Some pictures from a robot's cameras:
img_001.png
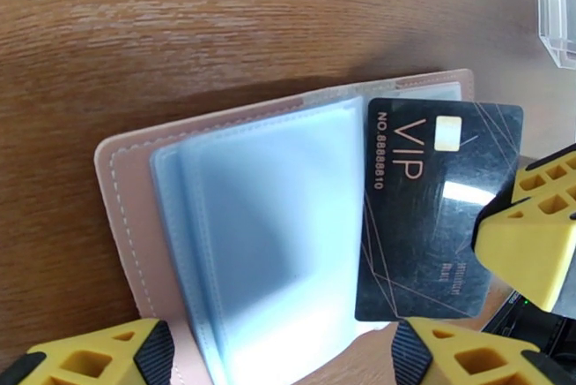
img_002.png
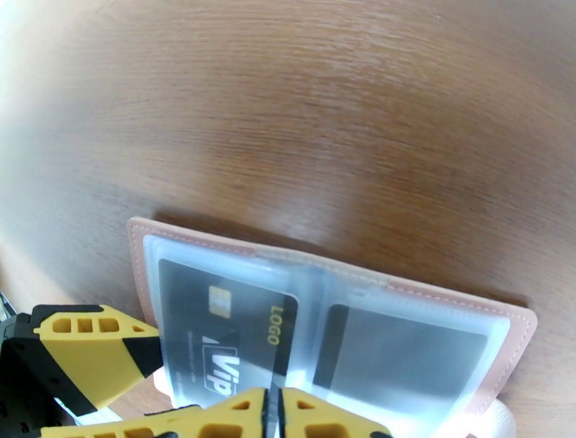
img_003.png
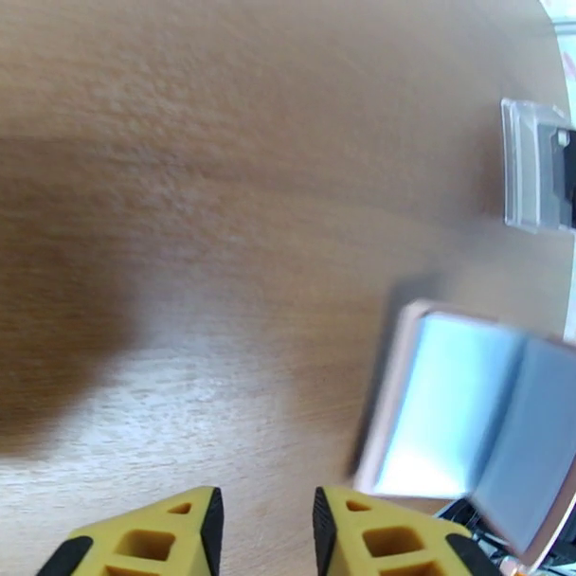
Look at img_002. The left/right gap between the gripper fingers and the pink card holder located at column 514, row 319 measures 2.9 inches right.
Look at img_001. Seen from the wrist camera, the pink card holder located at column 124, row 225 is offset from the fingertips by 1.6 inches left.
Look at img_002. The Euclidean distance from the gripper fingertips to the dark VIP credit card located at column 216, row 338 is 1.3 inches.
